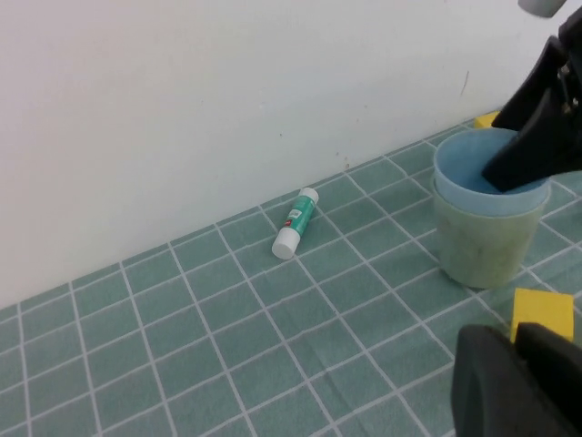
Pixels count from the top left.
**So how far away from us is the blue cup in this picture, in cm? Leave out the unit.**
39.7

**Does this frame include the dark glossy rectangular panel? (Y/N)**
N

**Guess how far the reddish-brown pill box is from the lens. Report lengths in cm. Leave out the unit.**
Reddish-brown pill box not found

